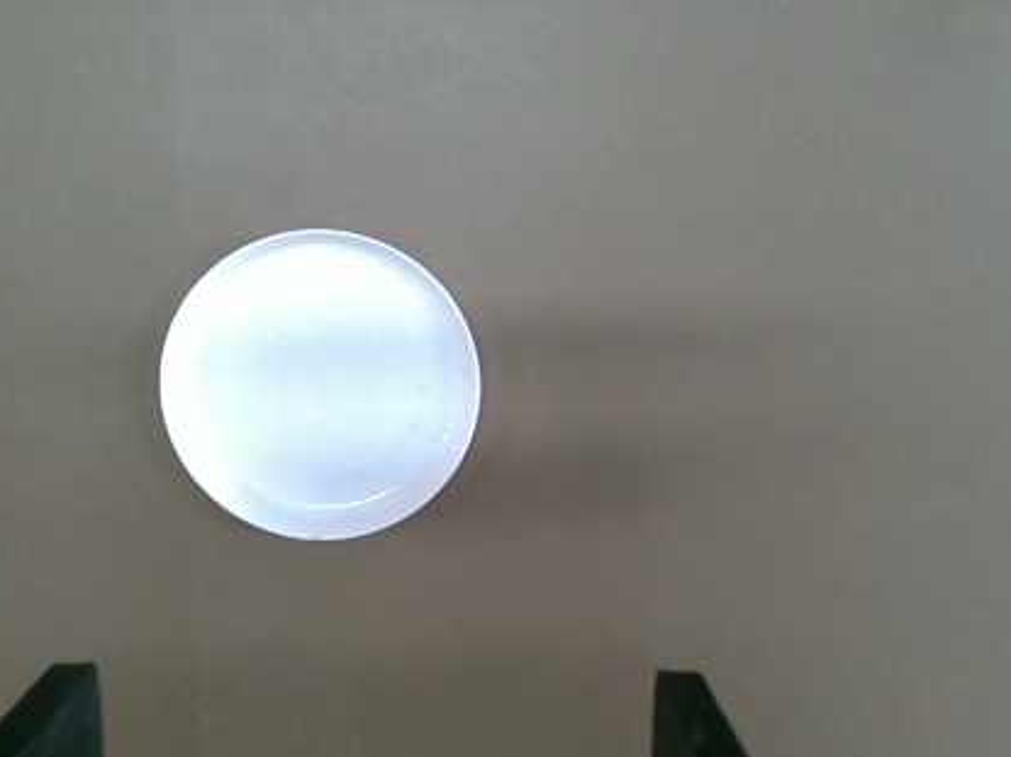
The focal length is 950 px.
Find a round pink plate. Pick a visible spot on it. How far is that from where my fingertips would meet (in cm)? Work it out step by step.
Where the fingertips would meet: pixel (387, 693), depth ~ 16.4 cm
Round pink plate: pixel (325, 383), depth ~ 56.3 cm
Ahead = object depth - fingertip depth = 56.3 - 16.4 = 39.9 cm
Right of the fingertips ~ -6.3 cm
Down from the fingertips ~ -4.0 cm
Total distance = sqrt(ahead**2 + right**2 + down**2) = sqrt(39.9**2 + (-6.3)**2 + (-4.0)**2) = 40.6 cm
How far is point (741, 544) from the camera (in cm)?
59.2
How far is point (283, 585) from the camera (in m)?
0.586
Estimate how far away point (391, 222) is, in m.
0.548
